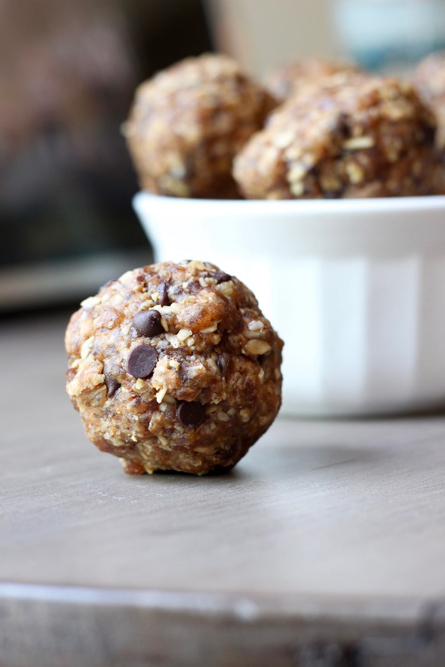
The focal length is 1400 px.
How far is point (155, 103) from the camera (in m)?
0.297
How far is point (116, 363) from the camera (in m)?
0.234
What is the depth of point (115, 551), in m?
0.204
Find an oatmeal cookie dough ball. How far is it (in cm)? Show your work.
Pixel: (173, 369)
Edges: (71, 317), (273, 419)
Span in the image = √((273 - 71)² + (419 - 317)²) = 226 px
Actual span ≈ 3.8 cm
Depth = focal length × actual span / span in the image = 1400 × 3.8 / 226 = 23.5 cm
